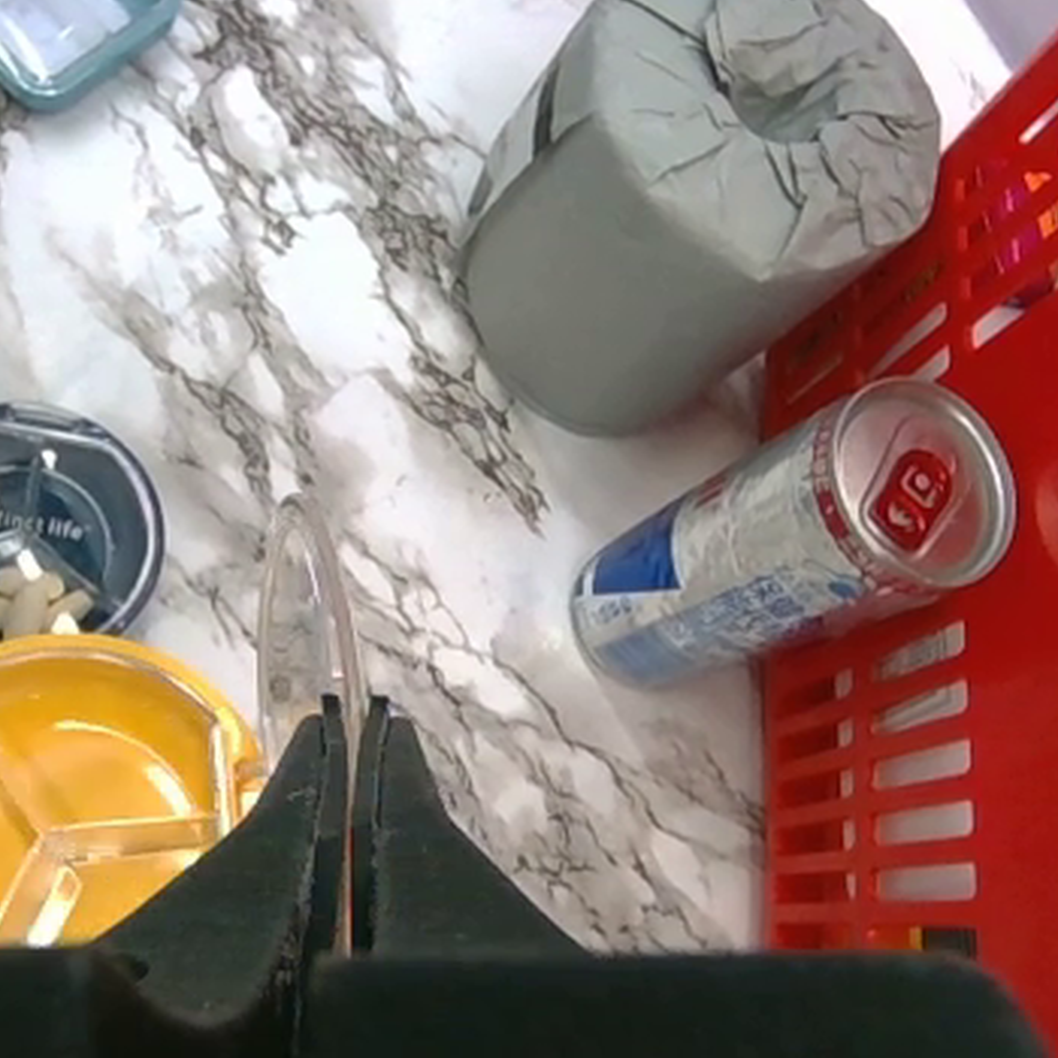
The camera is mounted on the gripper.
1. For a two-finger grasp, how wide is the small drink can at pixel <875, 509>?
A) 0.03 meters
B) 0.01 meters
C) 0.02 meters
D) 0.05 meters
D
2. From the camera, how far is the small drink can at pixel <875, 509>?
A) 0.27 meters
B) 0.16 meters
A
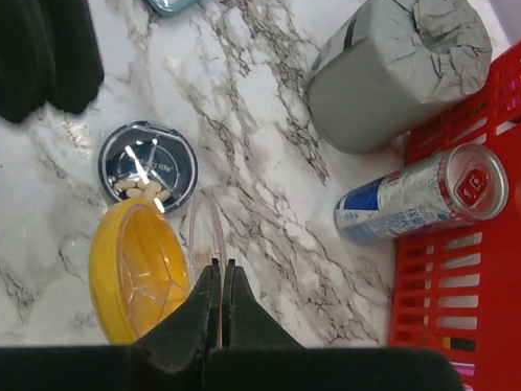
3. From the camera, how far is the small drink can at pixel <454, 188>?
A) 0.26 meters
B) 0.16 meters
A
